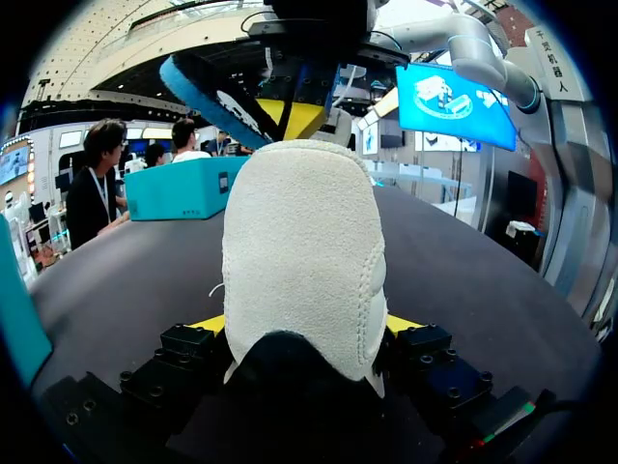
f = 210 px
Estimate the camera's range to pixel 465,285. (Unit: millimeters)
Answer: Roughly 185 mm.
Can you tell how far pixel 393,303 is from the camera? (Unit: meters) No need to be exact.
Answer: Roughly 0.17 m.
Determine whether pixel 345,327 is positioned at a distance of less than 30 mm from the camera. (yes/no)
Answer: No.
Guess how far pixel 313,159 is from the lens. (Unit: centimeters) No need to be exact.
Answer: Roughly 7 cm.
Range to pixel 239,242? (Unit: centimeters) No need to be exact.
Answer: Roughly 7 cm.
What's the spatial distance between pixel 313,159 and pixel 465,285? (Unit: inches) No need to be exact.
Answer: Roughly 9 in.
